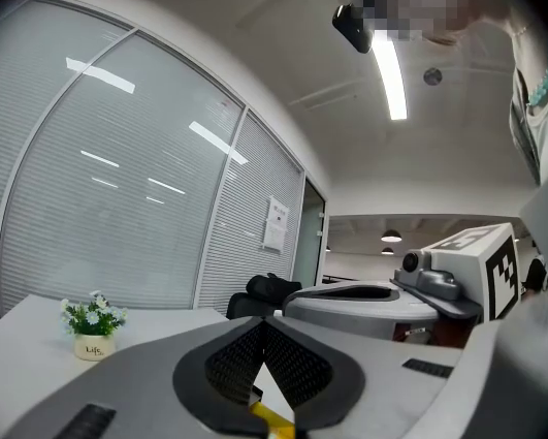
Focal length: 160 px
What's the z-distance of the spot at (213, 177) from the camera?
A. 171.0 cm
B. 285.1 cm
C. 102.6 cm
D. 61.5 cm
C.
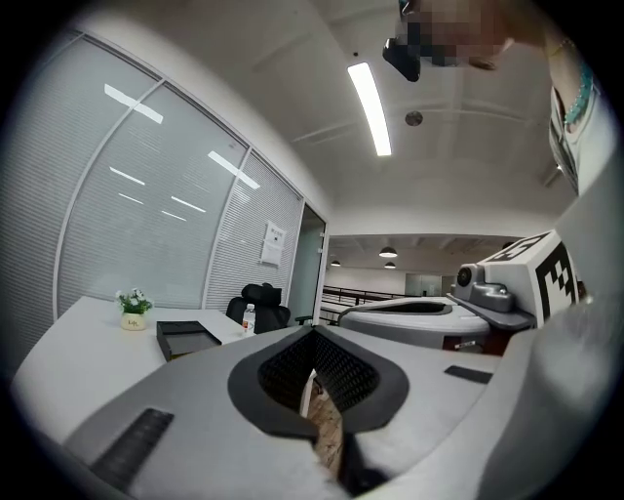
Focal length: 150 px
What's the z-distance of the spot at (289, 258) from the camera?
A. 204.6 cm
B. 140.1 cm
A.
